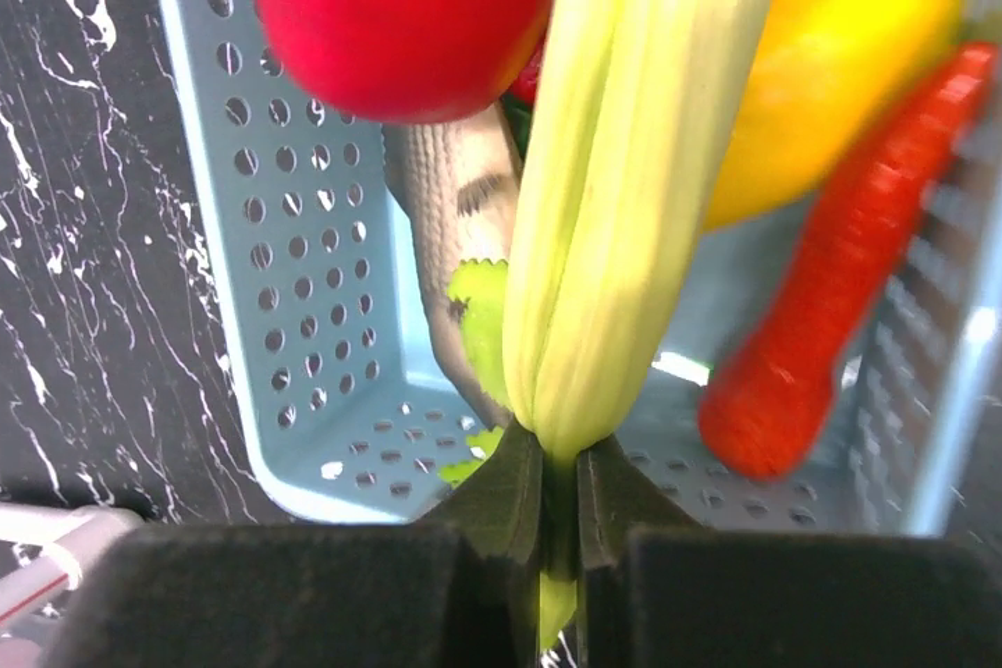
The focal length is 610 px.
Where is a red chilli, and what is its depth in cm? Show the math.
Location: (814, 320)
Edges: (734, 469), (932, 74)
Size in pixels = √((932 − 734)² + (469 − 74)²) = 442 px
Physical size ≈ 12.9 cm
Depth = focal length × physical size / size in pixels = 610 × 12.9 / 442 = 17.8 cm
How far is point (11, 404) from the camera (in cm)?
41.1
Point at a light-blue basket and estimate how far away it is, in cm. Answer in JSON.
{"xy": [258, 251], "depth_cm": 19.7}
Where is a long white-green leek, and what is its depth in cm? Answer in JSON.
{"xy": [611, 209], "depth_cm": 9.2}
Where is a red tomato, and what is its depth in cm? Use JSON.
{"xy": [398, 48], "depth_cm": 11.4}
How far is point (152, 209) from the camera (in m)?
0.305
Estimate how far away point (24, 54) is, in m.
0.299
